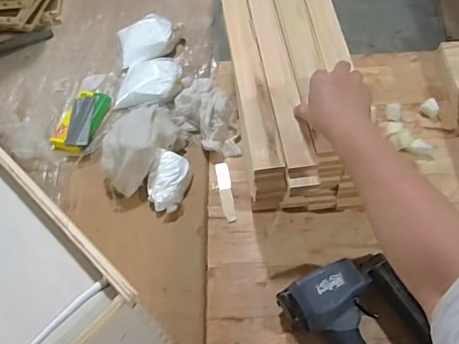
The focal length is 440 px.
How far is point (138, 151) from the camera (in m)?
0.690
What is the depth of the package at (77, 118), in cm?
78.7
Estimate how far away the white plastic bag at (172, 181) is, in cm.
70.9
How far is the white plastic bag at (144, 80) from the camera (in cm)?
81.2
